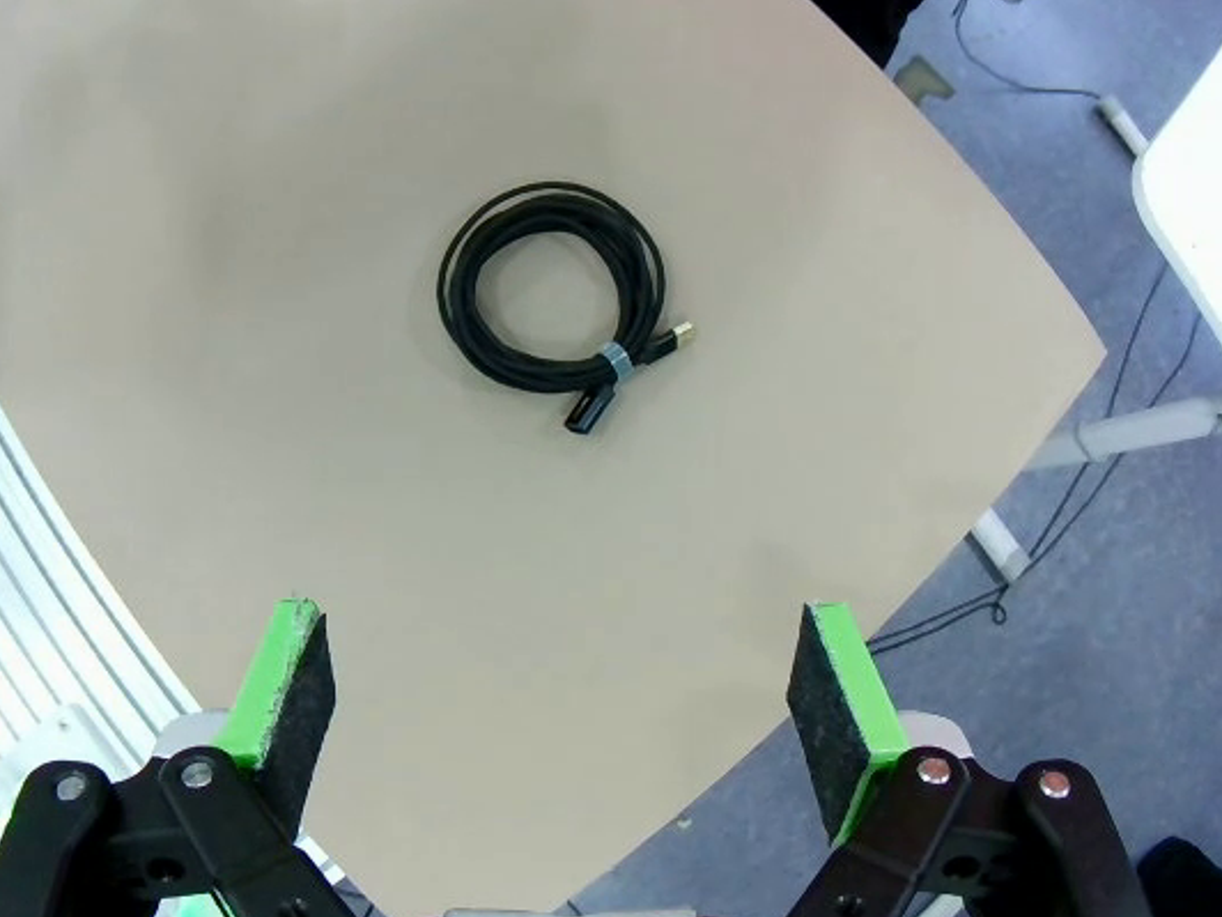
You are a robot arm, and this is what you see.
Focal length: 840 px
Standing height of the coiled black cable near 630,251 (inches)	1
